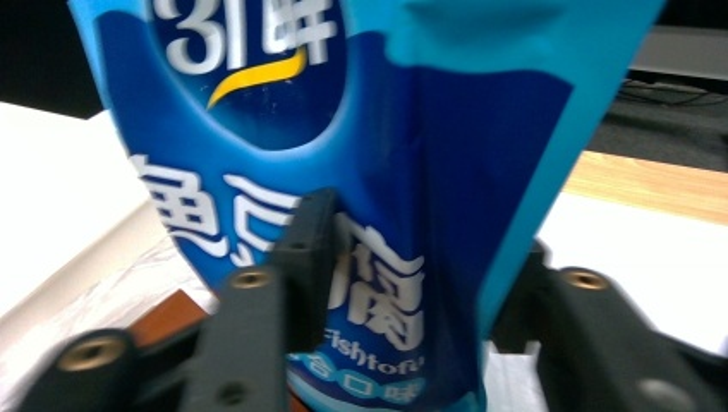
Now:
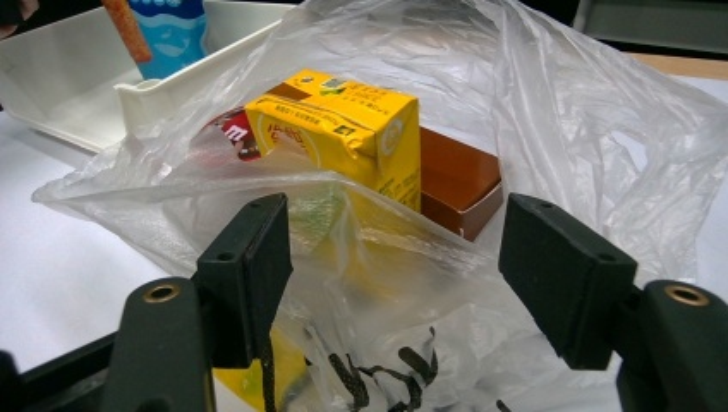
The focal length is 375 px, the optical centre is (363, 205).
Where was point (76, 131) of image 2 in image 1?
out of view
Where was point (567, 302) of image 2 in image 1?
on the gripper
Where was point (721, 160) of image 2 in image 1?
out of view
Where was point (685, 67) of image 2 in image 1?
[660, 183]
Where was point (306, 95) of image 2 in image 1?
out of view
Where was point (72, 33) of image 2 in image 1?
out of view
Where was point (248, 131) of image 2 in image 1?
out of view
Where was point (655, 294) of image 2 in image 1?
on the gripper
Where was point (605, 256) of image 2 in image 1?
on the gripper
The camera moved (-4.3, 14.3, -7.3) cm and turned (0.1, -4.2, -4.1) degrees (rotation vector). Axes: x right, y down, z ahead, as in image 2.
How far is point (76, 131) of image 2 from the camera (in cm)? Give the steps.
Same point in image 1: out of view, so can't triangulate
Estimated depth ≈ 39.3 cm
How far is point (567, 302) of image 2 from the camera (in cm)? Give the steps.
Same point in image 1: it moves with the camera, so can't triangulate
Estimated depth ≈ 7.5 cm
